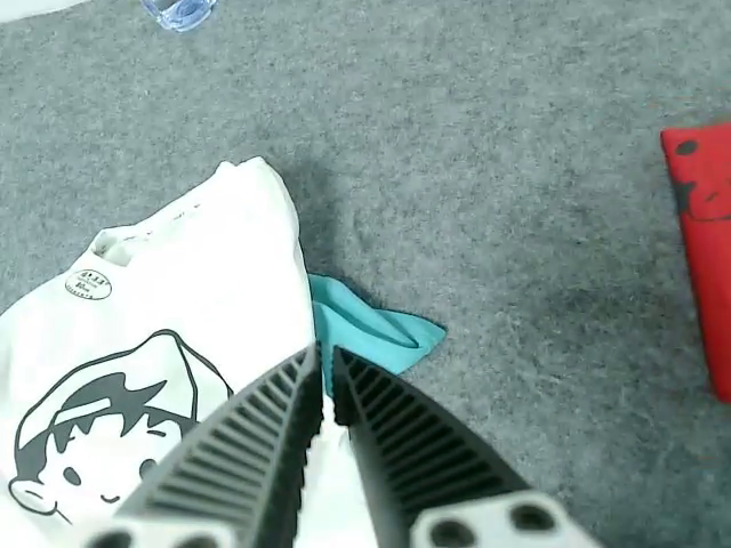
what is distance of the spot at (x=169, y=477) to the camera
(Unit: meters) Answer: 0.086 m
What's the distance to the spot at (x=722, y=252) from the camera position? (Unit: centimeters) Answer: 27.5 cm
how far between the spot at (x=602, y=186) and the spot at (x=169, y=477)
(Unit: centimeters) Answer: 29.9 cm
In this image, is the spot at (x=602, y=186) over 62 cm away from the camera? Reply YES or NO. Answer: NO
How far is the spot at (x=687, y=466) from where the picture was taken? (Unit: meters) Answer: 0.258 m
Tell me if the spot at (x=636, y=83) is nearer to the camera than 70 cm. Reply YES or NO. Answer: YES
